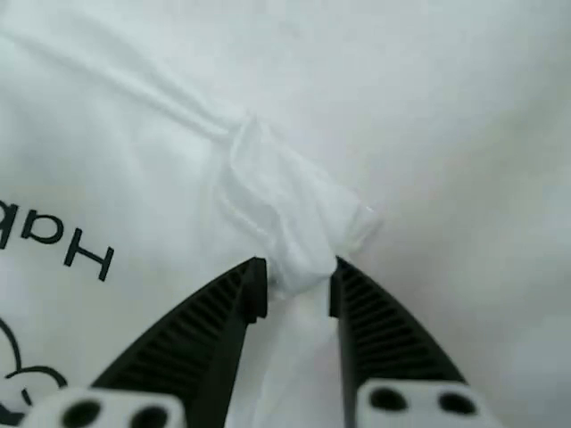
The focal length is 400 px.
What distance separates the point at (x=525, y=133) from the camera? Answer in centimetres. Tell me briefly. Roughly 15.3 cm from the viewpoint.
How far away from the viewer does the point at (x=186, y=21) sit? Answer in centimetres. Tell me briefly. Approximately 13.9 cm.
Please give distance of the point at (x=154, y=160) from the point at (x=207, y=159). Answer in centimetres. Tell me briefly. Straight line: 1.9 cm.
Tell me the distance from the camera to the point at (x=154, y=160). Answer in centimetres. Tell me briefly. 15.0 cm, roughly.
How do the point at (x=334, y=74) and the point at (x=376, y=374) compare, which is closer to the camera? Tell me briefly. The point at (x=376, y=374) is closer.
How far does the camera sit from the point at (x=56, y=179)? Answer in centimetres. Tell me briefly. It's about 14.7 cm away.
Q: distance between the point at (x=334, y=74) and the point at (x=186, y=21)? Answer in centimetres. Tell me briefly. The distance is about 5.4 cm.
